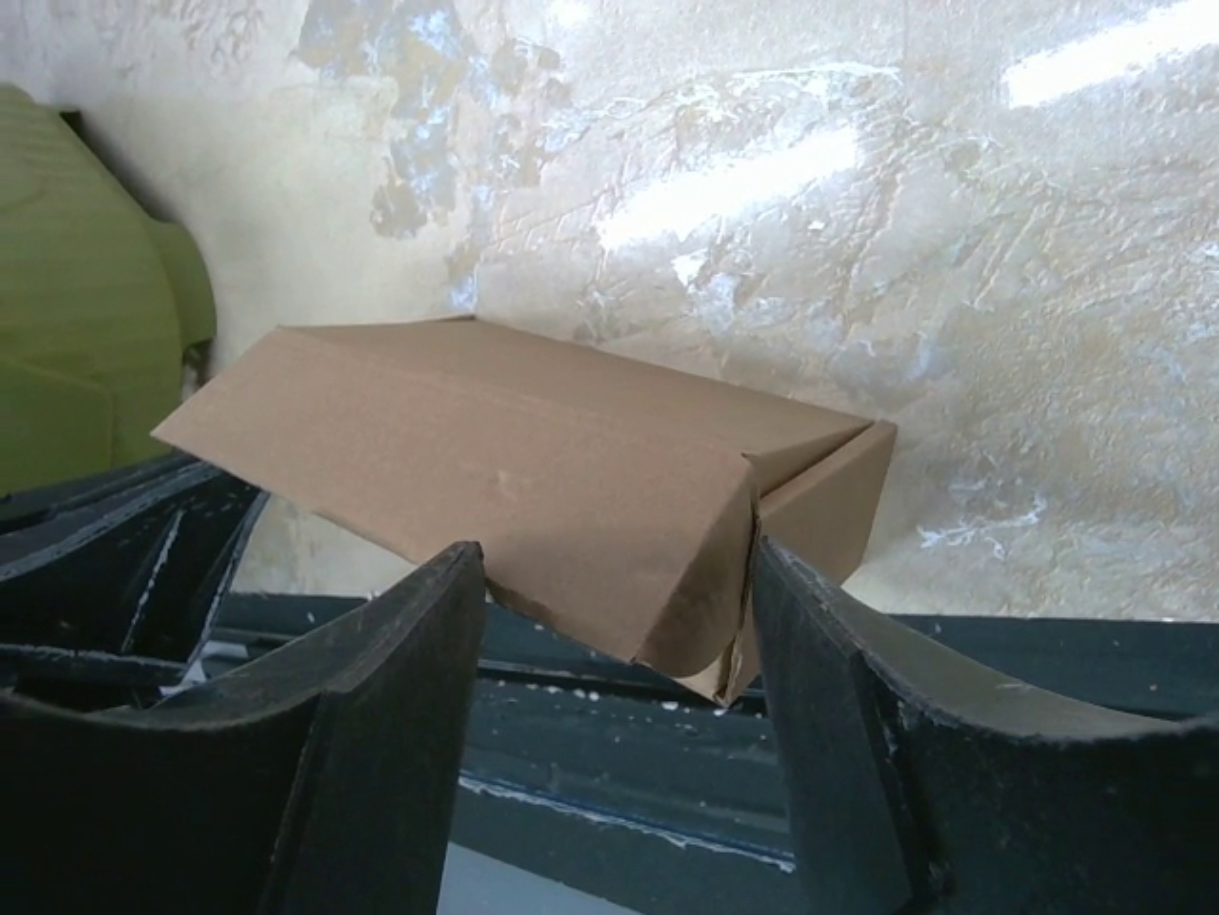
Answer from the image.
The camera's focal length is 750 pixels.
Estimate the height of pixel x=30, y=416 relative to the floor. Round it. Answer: Pixel x=30, y=416 is 10cm above the floor.
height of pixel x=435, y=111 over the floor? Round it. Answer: Pixel x=435, y=111 is 0cm above the floor.
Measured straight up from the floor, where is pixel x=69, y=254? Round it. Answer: Measured up from the floor, pixel x=69, y=254 is at 7cm.
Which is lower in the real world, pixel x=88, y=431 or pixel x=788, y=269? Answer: The one that's lower is pixel x=788, y=269.
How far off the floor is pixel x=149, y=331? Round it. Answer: Relative to the floor, the height of pixel x=149, y=331 is 4cm.
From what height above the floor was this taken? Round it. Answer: The camera is 22cm above the floor.
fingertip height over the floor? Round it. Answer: To bring its tips level with the floor, the hand must descend 11cm.
